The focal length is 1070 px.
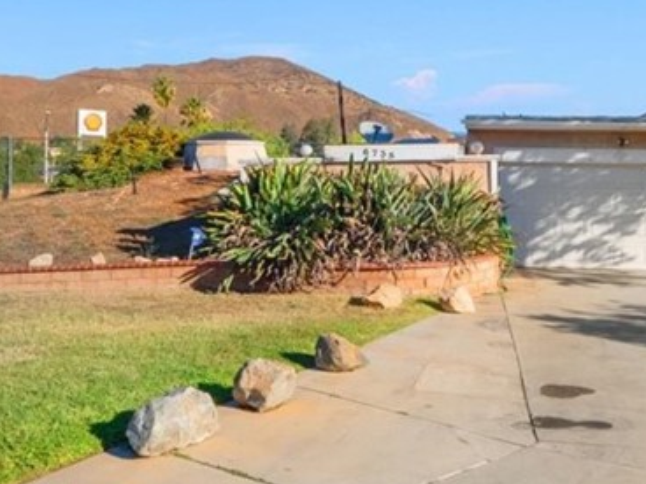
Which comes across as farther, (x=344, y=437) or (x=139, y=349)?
(x=139, y=349)

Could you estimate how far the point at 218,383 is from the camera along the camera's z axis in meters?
8.24

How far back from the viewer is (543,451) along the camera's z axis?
22.1 ft

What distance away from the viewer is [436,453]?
22.0 feet

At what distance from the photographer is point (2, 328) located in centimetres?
1082

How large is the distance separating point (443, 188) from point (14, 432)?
8.24m

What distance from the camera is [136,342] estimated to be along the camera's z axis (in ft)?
31.9

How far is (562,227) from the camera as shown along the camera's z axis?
18614 mm

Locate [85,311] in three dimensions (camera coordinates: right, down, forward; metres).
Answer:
(-2.47, 0.71, 11.83)

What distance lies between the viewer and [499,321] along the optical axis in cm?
1174

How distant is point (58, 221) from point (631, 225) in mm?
9484

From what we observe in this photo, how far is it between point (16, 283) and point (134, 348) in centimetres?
495

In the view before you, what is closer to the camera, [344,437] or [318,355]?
[344,437]

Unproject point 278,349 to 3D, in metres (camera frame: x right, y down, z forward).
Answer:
(-0.36, 0.92, 9.43)

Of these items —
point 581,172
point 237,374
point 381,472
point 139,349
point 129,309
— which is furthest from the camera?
point 581,172

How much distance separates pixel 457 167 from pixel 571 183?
2.73 m

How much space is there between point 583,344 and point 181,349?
393cm

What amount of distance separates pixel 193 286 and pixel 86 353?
13.6ft

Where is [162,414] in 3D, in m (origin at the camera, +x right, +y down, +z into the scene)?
(-0.96, 1.05, 6.82)

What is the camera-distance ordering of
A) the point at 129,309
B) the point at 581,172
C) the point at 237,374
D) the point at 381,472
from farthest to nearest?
the point at 581,172 → the point at 129,309 → the point at 237,374 → the point at 381,472

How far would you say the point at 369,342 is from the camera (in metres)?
9.98

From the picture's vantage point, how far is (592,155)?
18309mm
